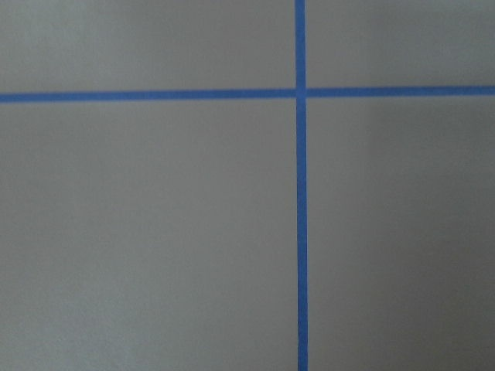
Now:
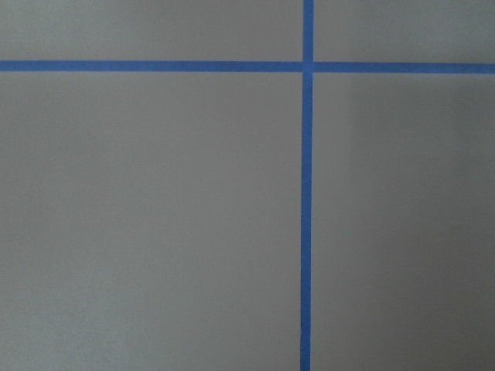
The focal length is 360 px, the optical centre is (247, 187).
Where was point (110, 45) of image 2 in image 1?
[118, 76]
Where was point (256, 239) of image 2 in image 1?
[252, 255]
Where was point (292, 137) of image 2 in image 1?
[286, 160]
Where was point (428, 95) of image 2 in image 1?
[417, 118]
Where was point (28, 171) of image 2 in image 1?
[44, 191]
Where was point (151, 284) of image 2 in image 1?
[155, 296]
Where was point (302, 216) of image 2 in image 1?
[295, 234]
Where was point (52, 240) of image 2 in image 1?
[65, 255]
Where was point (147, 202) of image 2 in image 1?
[151, 220]
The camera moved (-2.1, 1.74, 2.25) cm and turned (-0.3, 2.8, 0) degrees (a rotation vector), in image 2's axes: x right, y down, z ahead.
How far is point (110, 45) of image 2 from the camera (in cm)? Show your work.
In image 1: (118, 76)
Lens distortion: small
Without the rotation = (118, 76) rotated by (0.3, -2.8, 0) degrees = (98, 72)
Parallax in y = 72 − 45 = 27 px
Pixels from centre = 72 − 187 = -115 px
Depth = (focal length × move down − pixels from centre × move ahead) ÷ parallax = (360 × 1.74 − (-115) × 2.25) ÷ 27 = (626.4 − (-258.75)) ÷ 27 = 885.15 ÷ 27 = 32.8 cm
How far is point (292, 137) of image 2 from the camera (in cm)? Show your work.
In image 1: (286, 160)
Lens distortion: small
Without the rotation = (286, 160) rotated by (0.3, -2.8, 0) degrees = (268, 158)
Parallax in x = 268 − 292 = -24 px
Pixels from centre = 268 − 247 = 21 px
Depth = (focal length × move right − pixels from centre × move ahead) ÷ parallax = (360 × (-2.1) − 21 × 2.25) ÷ (-24) = (-756 − 47.25) ÷ (-24) = -803.25 ÷ (-24) = 33.5 cm
